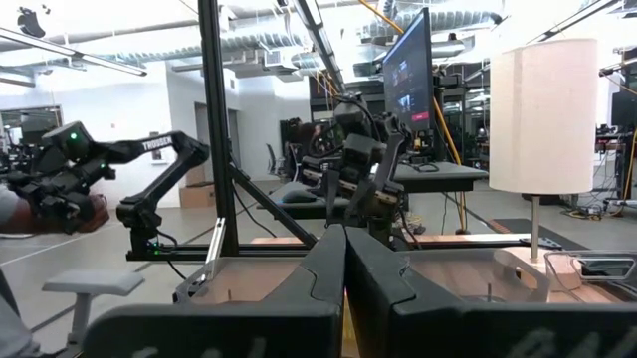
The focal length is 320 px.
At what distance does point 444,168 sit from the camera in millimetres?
1180

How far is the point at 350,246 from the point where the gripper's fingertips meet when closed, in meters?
0.022

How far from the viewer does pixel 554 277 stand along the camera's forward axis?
54.5cm

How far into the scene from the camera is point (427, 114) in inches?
40.91

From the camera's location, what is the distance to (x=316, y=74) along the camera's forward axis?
16.749ft

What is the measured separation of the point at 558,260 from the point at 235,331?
731 mm

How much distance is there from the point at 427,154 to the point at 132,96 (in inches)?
210.60

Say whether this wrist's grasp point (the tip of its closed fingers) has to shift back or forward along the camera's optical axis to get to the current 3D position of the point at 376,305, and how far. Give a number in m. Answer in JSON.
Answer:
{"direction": "back", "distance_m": 0.042}

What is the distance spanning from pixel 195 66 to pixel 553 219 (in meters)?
5.544

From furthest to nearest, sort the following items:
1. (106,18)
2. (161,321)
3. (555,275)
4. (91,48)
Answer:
(91,48), (106,18), (555,275), (161,321)

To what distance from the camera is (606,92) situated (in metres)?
3.598

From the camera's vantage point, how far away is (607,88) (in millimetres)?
3600

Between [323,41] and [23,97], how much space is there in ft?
15.633

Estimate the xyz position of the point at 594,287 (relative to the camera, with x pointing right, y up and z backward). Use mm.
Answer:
(469, -181, -538)

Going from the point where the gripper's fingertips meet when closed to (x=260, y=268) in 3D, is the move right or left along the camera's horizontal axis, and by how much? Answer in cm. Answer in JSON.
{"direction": "left", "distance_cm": 13.6}

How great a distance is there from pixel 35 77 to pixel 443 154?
6.323 m

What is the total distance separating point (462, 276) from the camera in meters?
0.622

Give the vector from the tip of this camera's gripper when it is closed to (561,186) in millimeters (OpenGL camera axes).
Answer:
(390, 9, -411)

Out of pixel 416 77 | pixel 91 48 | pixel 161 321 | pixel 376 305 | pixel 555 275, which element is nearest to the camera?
pixel 161 321

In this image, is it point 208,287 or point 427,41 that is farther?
point 427,41

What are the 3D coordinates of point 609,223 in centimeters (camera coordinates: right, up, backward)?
(290.7, -42.2, -316.2)

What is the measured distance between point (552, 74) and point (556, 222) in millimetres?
3558

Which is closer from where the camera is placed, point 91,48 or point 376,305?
point 376,305

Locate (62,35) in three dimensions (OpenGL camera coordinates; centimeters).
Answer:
(-344.3, 197.5, -433.9)

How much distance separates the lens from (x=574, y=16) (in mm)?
3818

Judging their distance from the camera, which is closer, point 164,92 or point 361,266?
point 361,266

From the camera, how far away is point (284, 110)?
5.214m
